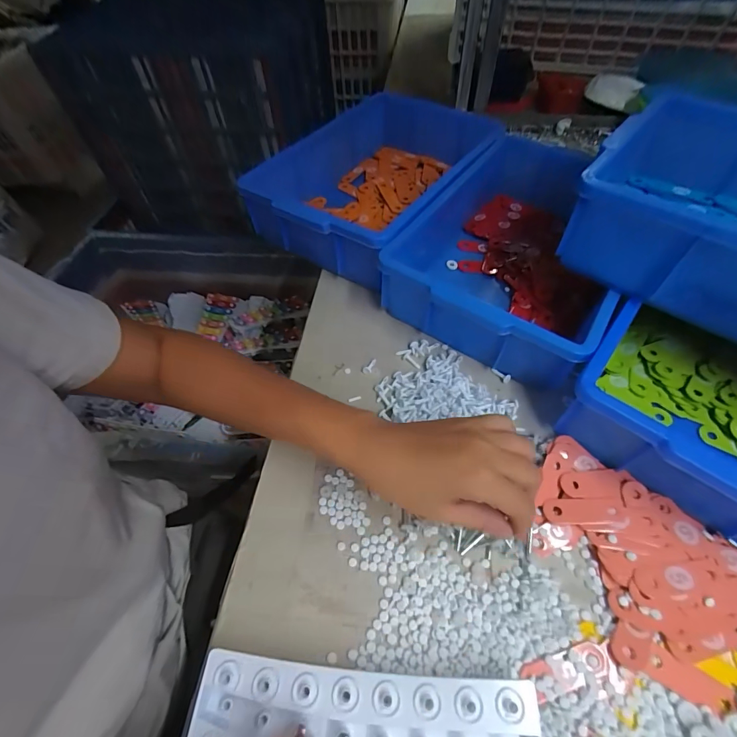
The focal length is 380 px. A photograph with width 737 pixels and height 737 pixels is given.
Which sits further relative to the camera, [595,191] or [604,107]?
[604,107]

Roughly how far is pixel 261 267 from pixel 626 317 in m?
0.942

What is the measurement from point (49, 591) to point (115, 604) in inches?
2.49

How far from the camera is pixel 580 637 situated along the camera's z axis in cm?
30.1

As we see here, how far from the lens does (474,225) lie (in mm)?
601

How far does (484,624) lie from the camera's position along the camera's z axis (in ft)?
1.011

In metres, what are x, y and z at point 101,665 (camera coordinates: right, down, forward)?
(-0.193, 0.215, 0.276)

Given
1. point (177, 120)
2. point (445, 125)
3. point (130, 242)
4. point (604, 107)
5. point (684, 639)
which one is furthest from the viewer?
point (130, 242)

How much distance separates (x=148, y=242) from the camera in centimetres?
107.6

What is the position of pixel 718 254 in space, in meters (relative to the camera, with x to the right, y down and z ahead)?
(0.286, -0.093, 0.312)

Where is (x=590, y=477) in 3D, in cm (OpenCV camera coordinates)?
(21.4, 10.5, 36.8)

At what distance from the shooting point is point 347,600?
31.9cm

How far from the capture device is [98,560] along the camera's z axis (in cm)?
28.1

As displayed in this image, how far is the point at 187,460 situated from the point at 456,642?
56.0 cm

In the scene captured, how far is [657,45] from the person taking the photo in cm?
93.1

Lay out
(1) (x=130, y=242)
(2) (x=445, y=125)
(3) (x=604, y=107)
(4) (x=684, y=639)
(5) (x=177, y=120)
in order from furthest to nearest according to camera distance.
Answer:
1. (1) (x=130, y=242)
2. (5) (x=177, y=120)
3. (3) (x=604, y=107)
4. (2) (x=445, y=125)
5. (4) (x=684, y=639)

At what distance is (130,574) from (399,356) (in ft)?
1.092

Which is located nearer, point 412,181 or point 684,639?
point 684,639

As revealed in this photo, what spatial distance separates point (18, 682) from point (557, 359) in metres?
0.456

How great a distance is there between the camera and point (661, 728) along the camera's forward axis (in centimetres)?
27.4

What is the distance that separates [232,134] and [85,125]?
15.08 inches

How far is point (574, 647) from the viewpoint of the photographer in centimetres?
29.5

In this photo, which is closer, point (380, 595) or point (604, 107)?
point (380, 595)
